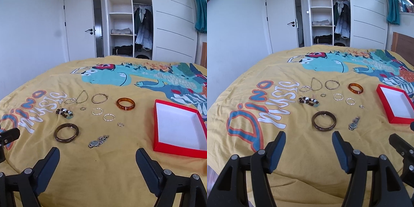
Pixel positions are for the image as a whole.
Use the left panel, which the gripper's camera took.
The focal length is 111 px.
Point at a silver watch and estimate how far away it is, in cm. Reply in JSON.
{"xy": [98, 141], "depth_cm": 29.7}
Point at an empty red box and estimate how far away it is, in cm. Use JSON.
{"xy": [180, 128], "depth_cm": 30.3}
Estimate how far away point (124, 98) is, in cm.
45.5
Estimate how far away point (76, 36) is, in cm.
172.9
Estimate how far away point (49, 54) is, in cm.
177.3
